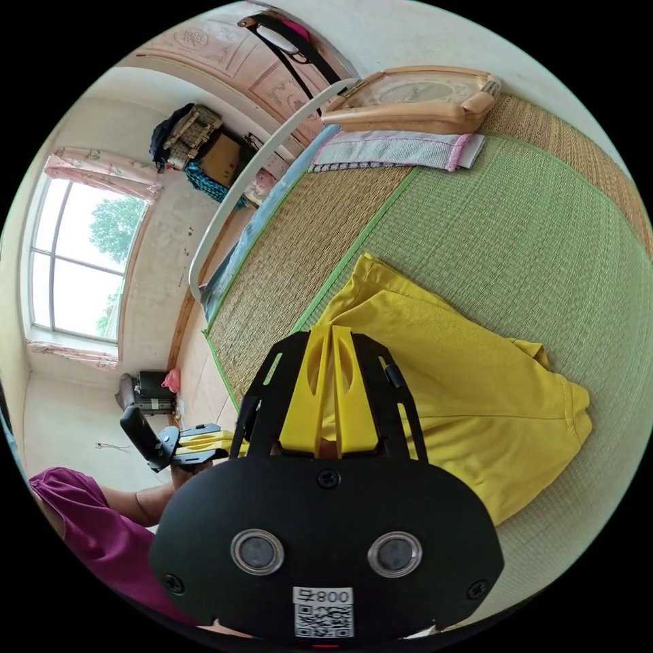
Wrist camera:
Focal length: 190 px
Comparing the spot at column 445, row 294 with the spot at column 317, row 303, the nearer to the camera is the spot at column 445, row 294.
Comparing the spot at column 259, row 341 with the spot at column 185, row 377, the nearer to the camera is the spot at column 259, row 341.
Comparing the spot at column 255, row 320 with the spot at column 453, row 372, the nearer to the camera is the spot at column 453, row 372.
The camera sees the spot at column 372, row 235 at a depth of 28 cm.
